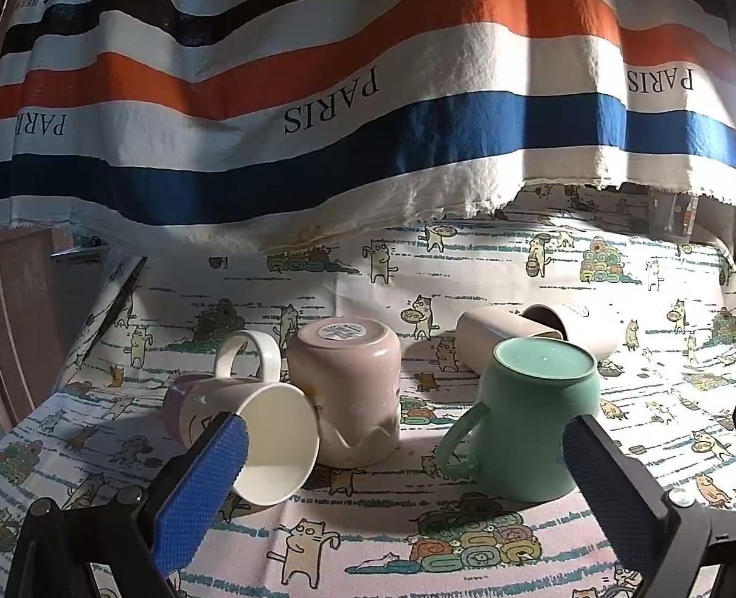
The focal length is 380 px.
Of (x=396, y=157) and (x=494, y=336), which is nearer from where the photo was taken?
(x=396, y=157)

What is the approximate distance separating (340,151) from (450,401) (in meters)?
0.261

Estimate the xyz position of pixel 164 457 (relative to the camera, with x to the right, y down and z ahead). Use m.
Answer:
(-0.166, 0.125, 0.249)

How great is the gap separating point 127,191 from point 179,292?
0.146 meters

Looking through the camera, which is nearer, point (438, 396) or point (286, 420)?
point (286, 420)

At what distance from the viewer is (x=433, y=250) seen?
42.5 cm

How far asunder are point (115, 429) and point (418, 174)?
1.197ft

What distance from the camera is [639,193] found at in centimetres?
54.0

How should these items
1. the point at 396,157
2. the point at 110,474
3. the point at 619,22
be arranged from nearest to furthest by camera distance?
the point at 110,474, the point at 396,157, the point at 619,22

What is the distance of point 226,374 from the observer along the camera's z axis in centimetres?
24.5

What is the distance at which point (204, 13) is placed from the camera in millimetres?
371

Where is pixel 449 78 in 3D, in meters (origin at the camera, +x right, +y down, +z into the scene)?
(0.069, -0.201, 0.291)

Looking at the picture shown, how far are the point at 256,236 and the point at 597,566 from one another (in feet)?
1.264

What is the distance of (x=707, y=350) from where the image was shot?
399 millimetres

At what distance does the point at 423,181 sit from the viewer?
0.317 m

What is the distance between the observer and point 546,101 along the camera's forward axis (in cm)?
34.7

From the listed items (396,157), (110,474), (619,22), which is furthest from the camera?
(619,22)

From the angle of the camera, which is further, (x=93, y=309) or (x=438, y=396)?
(x=93, y=309)

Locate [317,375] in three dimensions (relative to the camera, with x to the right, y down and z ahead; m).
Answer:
(-0.032, 0.048, 0.232)

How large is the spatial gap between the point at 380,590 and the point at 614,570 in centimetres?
12.9

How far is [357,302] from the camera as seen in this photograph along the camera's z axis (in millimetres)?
433

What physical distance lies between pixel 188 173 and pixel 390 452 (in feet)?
1.119

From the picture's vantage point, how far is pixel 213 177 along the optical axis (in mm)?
368
